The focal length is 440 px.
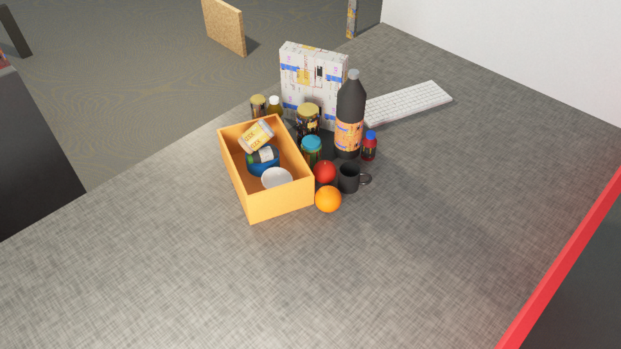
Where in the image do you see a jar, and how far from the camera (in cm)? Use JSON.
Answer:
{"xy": [311, 150], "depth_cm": 134.1}

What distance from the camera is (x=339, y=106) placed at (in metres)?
1.304

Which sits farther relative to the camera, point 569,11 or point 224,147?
point 569,11

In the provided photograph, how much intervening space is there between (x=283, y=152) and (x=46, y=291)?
768 millimetres

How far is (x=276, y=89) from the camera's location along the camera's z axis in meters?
1.697

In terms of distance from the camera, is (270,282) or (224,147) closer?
(270,282)

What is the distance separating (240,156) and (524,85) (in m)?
1.138

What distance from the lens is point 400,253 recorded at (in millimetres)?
1202

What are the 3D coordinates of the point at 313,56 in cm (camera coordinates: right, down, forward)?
(1.0, -36.3, 135.3)

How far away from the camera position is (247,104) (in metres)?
1.634

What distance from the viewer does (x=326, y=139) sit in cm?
150.8

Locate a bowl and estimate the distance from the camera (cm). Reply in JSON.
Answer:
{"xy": [275, 177], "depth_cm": 133.0}

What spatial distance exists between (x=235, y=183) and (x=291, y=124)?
0.359m

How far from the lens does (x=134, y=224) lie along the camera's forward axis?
4.154ft

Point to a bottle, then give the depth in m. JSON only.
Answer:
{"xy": [263, 155], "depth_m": 1.333}

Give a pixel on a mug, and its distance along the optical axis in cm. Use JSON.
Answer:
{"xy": [351, 183], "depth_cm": 130.5}

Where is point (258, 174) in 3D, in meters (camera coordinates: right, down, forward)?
(-0.162, 0.001, 1.377)

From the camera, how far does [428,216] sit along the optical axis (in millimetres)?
1288

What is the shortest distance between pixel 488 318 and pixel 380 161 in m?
0.574

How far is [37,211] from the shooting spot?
83.26 inches

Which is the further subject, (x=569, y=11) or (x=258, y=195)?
(x=569, y=11)
